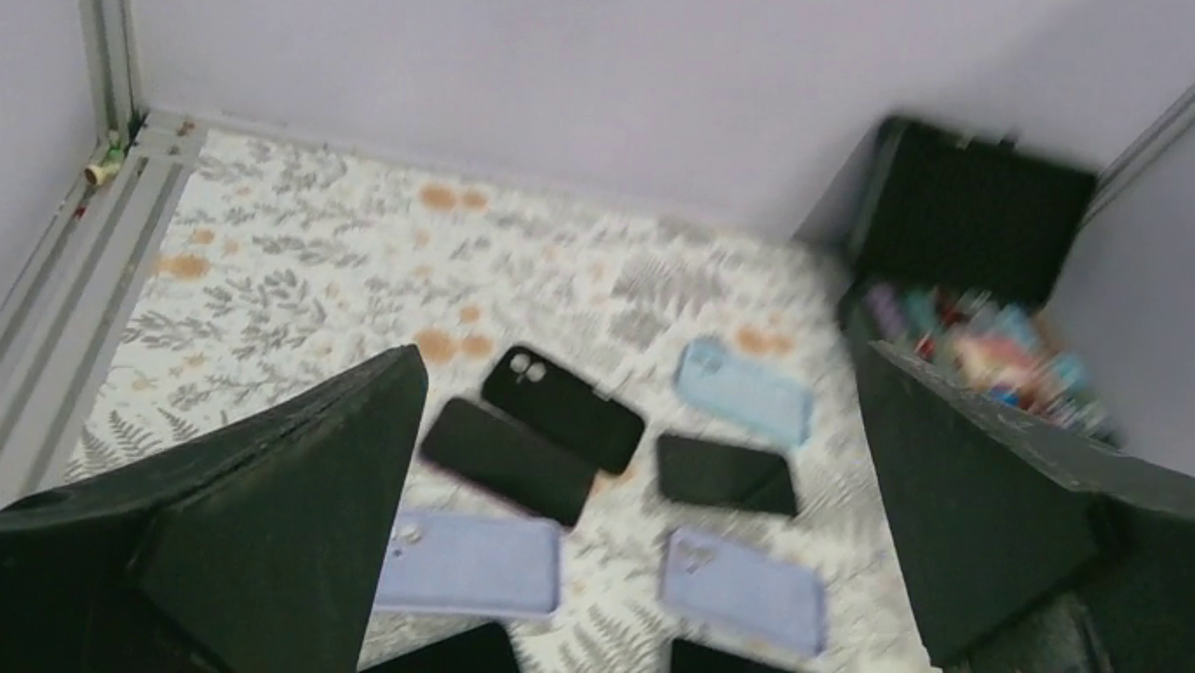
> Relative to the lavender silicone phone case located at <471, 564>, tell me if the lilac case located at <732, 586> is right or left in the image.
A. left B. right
B.
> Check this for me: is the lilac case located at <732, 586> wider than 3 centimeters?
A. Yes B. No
A.
